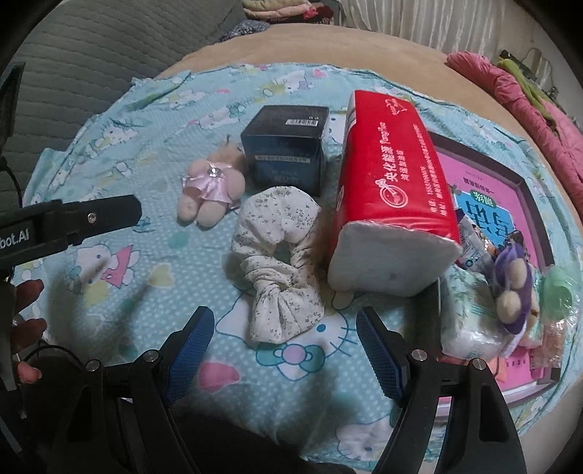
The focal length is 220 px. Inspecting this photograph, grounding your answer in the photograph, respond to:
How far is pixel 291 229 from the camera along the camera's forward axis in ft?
0.495

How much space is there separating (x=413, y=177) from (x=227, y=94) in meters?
0.404

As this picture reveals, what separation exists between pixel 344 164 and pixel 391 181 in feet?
0.135

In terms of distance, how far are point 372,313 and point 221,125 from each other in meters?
0.327

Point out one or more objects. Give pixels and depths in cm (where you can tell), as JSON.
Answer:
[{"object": "white floral fabric scrunchie", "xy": [277, 263], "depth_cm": 15.3}, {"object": "small purple plush toy", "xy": [514, 284]}]

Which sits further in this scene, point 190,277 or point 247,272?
point 190,277

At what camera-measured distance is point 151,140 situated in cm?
29.7

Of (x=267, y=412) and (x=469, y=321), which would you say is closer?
(x=469, y=321)

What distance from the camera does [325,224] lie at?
168mm

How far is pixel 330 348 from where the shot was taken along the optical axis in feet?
0.495

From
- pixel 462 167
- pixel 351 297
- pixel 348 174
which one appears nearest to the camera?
pixel 348 174

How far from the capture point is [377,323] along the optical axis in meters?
0.097

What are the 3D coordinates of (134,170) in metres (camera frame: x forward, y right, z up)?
(0.260, -0.225, 0.116)

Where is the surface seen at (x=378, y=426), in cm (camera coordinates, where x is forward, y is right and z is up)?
(11.8, 6.8, -13.1)

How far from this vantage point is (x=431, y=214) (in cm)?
10.1

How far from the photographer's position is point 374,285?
0.154m

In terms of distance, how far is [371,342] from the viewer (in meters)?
0.094

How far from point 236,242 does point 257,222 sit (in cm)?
2.3
